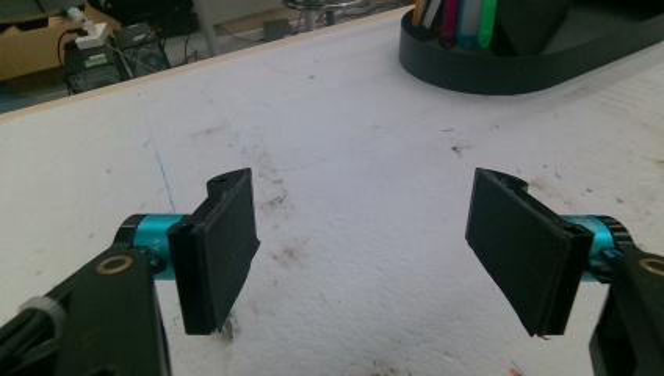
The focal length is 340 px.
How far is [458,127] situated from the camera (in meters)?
0.24

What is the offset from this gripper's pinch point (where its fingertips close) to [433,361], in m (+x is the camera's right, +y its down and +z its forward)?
(0.028, 0.063, 0.015)

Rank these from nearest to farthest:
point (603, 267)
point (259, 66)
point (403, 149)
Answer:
point (603, 267)
point (403, 149)
point (259, 66)

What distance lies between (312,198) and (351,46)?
0.23 m

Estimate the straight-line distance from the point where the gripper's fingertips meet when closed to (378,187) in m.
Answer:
0.09

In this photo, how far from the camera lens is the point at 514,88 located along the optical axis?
259 mm

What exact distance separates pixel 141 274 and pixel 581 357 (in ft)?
0.48

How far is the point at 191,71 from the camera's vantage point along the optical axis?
345 mm

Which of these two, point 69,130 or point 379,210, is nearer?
point 379,210

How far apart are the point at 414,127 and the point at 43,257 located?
234 mm

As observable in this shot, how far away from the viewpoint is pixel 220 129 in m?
0.26

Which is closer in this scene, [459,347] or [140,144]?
[459,347]

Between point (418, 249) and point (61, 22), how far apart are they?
2.17 m

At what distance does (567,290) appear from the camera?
0.234 feet

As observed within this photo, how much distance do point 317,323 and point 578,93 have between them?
10.31 inches

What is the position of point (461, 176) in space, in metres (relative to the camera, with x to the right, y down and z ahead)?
(0.076, -0.007, 0.200)

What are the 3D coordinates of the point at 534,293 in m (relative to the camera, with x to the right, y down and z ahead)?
(0.046, 0.024, 0.077)

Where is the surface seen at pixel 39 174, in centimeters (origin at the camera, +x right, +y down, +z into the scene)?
(-20.3, -0.9, 23.4)

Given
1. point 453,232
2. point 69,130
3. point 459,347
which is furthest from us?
point 69,130

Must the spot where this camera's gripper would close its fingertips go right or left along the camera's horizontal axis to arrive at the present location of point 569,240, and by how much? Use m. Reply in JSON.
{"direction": "right", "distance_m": 0.038}

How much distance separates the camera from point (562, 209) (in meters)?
0.17

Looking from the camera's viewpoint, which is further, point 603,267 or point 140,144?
point 140,144

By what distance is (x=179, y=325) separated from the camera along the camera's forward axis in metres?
0.14

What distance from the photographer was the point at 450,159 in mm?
212

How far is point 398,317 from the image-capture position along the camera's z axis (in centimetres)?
14.1

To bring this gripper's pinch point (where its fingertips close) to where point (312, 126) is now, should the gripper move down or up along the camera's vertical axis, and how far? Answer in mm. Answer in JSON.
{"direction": "up", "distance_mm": 48}

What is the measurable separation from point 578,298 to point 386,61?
254mm
